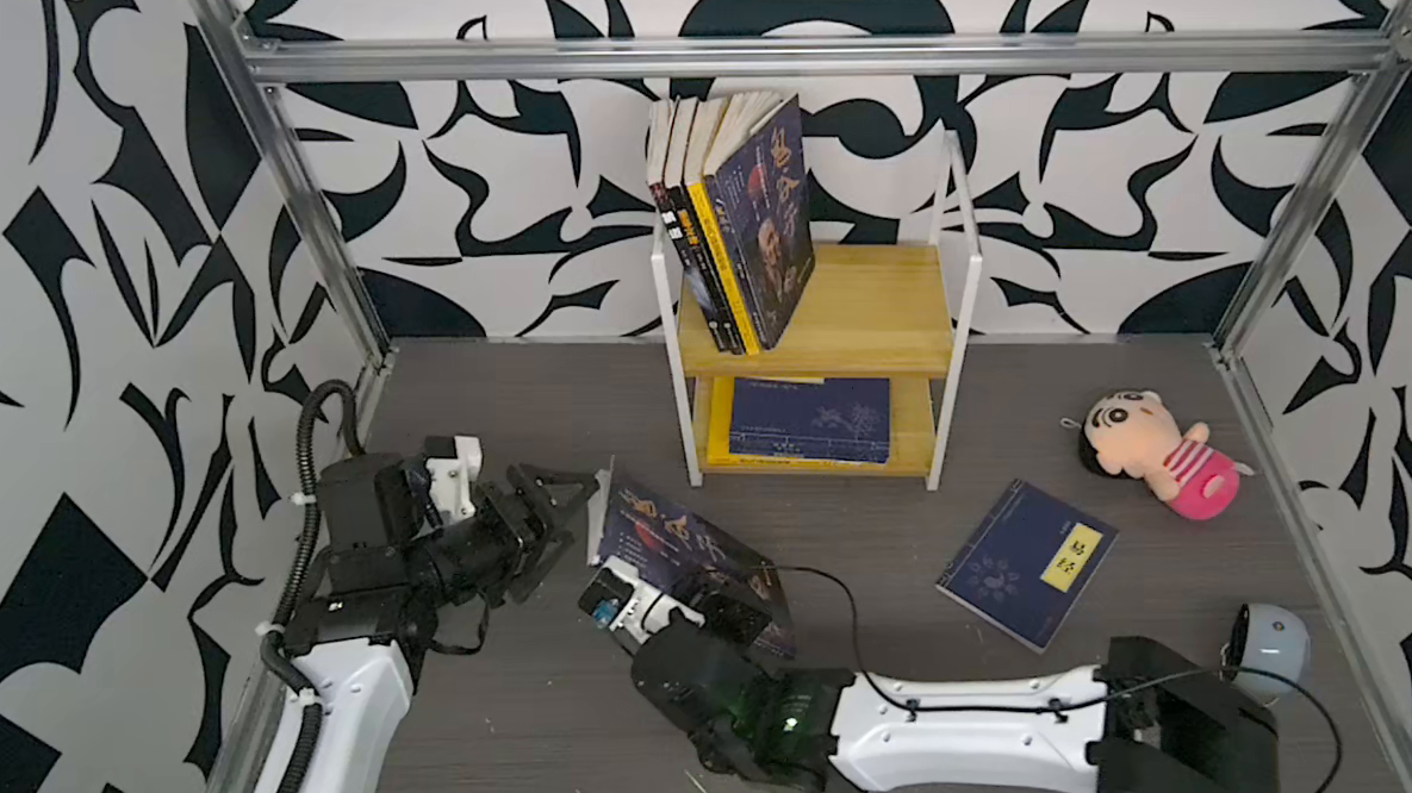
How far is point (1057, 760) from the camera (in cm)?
48.6
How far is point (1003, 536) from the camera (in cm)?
104.5
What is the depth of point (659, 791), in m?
0.86
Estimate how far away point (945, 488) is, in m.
1.08
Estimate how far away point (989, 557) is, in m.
1.02
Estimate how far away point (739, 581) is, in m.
0.86
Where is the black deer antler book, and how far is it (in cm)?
(723, 318), 89.9 cm
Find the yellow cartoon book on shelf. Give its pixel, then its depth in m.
(721, 449), 1.057 m
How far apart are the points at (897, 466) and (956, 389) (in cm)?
14.8
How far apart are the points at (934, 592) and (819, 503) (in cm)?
17.1
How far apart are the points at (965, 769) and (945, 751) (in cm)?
1.9
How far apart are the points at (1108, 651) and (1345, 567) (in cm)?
72.8
